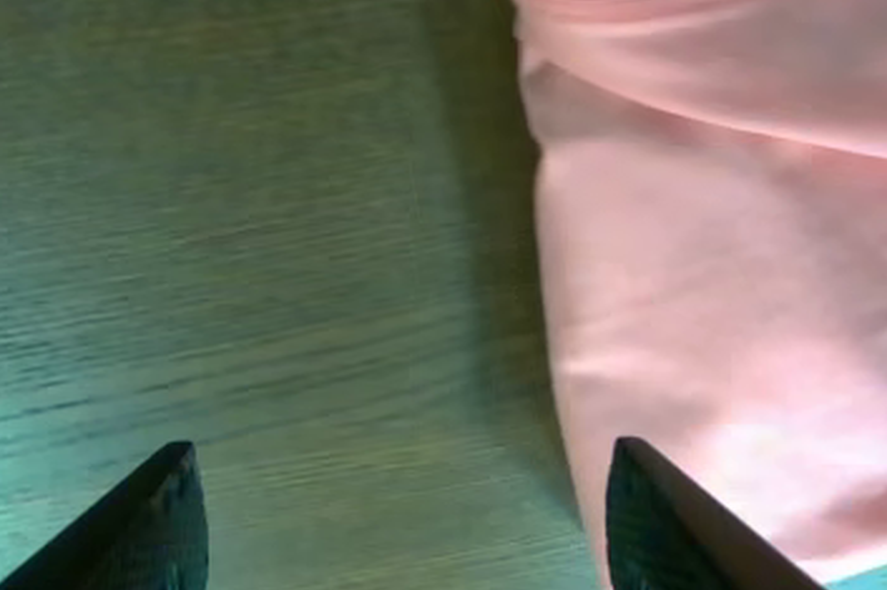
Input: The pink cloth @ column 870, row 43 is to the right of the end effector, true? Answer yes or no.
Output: yes
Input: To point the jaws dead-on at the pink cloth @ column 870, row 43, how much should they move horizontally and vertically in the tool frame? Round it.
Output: right by 11 cm; up by 2 cm
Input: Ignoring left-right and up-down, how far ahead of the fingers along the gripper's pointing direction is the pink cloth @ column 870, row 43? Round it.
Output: 11 cm
